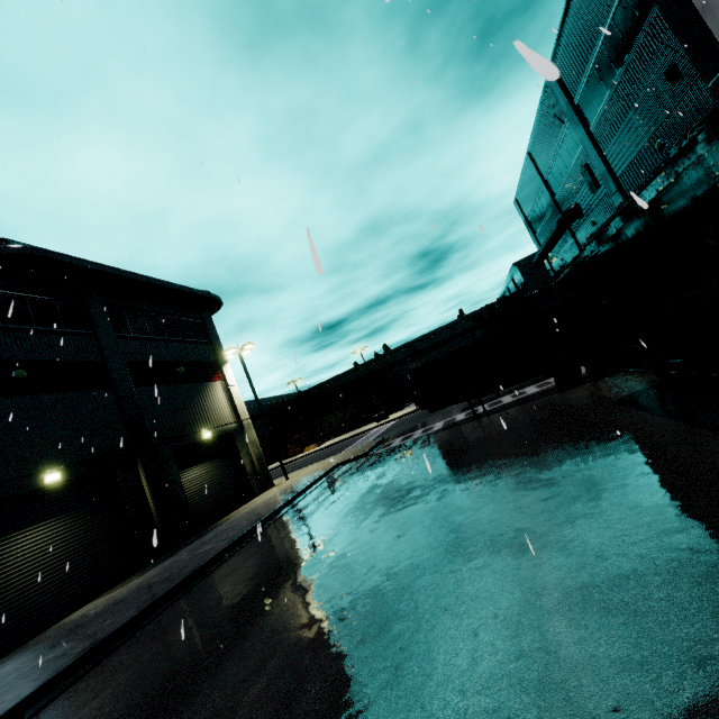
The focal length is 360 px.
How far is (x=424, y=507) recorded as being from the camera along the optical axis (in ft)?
28.3

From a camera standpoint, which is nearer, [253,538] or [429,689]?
[429,689]

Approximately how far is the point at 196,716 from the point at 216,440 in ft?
61.5

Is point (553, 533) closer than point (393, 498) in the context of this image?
Yes

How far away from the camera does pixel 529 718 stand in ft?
9.26

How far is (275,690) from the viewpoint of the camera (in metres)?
4.40

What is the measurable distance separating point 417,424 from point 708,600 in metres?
24.8

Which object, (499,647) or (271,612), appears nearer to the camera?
(499,647)

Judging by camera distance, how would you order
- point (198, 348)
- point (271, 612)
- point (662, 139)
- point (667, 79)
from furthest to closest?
point (198, 348) > point (662, 139) > point (667, 79) > point (271, 612)

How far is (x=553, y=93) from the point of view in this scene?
19.6 m

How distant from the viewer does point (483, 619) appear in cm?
410

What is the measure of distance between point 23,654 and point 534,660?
13457 millimetres

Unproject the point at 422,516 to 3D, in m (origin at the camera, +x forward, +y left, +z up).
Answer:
(8.07, -1.42, -3.52)

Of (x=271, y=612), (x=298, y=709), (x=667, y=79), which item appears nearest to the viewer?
(x=298, y=709)

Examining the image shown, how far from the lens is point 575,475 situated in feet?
22.3

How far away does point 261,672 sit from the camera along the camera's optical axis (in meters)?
4.89

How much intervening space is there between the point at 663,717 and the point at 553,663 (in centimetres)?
86

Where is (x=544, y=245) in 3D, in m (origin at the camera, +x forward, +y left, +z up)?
(28.84, -14.83, 9.15)

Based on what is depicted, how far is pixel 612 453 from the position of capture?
23.3 feet

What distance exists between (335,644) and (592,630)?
316cm

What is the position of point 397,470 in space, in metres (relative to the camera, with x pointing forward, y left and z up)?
(14.13, -1.48, -4.35)

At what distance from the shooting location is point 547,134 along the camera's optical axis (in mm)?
22688

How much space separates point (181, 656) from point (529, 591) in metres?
6.07
